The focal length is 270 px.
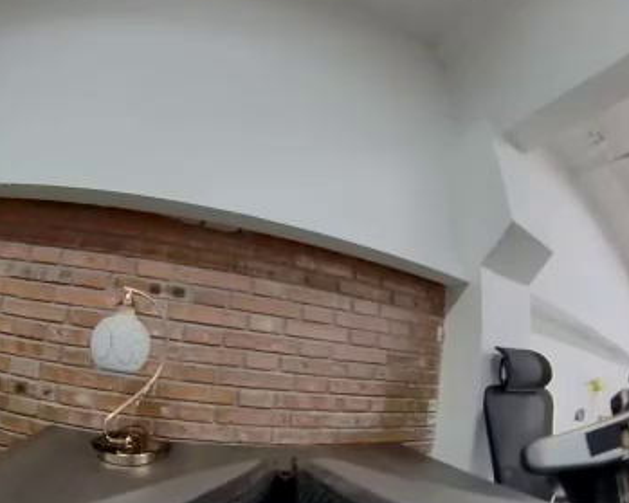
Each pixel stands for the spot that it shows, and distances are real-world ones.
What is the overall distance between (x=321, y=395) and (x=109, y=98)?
118.6 centimetres

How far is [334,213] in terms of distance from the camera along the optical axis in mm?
878

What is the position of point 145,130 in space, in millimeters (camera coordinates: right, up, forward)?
(-476, 384, 718)

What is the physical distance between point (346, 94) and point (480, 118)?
631mm

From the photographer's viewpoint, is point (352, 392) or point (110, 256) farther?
point (352, 392)

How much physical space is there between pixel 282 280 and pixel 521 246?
3.221ft

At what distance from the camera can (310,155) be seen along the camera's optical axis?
92.1 cm

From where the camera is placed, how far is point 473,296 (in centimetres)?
103.3

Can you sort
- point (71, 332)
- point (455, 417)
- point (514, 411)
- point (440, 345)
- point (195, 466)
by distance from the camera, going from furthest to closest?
point (440, 345)
point (455, 417)
point (514, 411)
point (71, 332)
point (195, 466)

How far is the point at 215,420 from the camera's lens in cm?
64.0

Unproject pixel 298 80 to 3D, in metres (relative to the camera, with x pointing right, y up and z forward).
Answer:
(-0.046, 0.670, 1.037)

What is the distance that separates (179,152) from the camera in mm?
738

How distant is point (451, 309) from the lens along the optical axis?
1.11 metres

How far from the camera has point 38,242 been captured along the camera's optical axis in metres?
0.60

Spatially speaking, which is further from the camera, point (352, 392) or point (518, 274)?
point (518, 274)

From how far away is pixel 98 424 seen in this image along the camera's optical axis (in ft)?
1.64

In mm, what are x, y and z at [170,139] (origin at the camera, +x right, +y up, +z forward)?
(-403, 348, 740)

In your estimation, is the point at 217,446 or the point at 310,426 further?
the point at 310,426

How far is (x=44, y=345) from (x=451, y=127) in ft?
6.38

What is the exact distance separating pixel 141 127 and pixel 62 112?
0.28 meters

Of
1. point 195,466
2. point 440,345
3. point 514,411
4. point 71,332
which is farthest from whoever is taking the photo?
point 440,345

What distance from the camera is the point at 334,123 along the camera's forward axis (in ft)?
3.35

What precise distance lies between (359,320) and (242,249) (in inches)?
18.63
